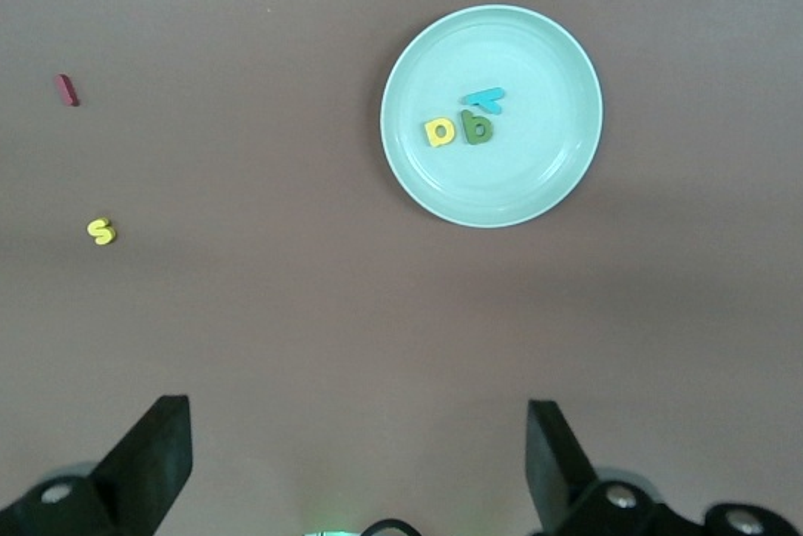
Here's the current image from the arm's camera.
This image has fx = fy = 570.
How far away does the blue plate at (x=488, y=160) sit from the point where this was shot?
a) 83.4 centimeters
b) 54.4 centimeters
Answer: b
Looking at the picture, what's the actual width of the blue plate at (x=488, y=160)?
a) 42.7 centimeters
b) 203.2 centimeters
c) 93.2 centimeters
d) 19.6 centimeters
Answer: d
